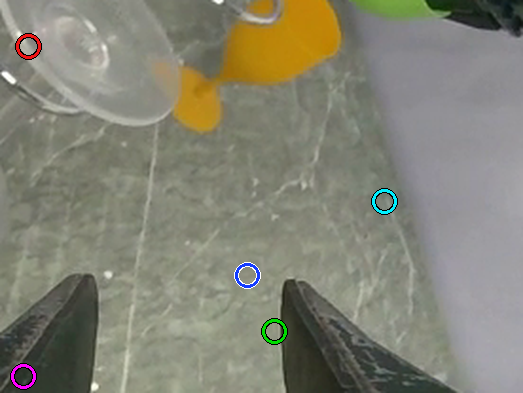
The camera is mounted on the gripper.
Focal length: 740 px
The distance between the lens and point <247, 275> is 72.3 cm.
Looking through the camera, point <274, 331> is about 72.0 cm away.
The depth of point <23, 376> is 9.3 cm.
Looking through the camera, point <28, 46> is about 20.2 cm away.
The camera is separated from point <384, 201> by 94.3 cm.
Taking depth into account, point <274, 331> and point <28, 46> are 55.2 cm apart.
